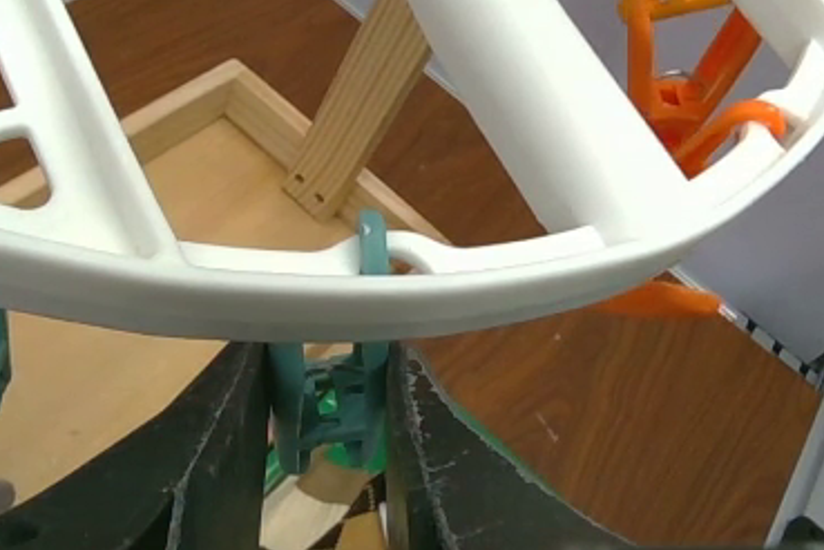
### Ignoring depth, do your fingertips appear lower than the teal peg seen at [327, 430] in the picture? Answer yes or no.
No.

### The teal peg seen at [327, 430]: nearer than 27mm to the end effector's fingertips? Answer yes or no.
Yes.

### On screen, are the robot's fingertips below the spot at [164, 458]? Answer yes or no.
No.

